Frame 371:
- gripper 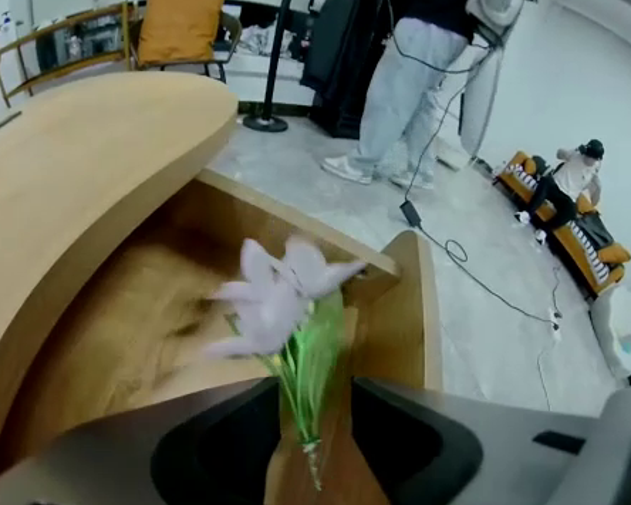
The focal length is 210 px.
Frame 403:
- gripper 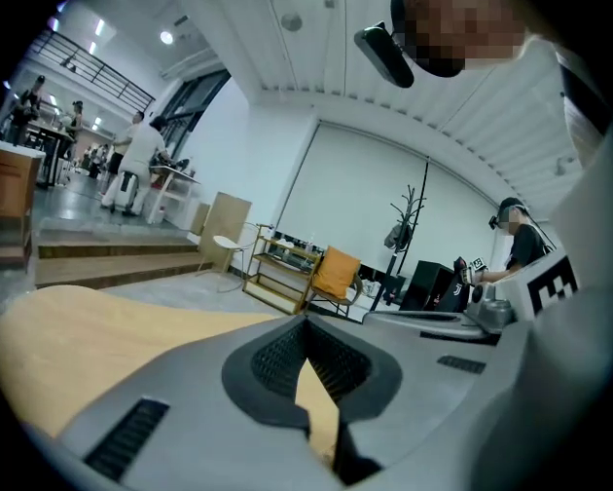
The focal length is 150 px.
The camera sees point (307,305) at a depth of 126.0 centimetres.
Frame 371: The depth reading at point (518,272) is 99.1 centimetres.
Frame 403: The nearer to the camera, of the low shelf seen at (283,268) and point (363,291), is the low shelf seen at (283,268).
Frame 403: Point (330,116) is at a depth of 173.3 centimetres.
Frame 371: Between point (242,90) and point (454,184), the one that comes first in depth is point (242,90).
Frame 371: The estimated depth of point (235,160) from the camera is 93.9 centimetres.
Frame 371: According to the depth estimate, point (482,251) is 100.7 centimetres from the camera.
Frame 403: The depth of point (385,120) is 144.5 centimetres.
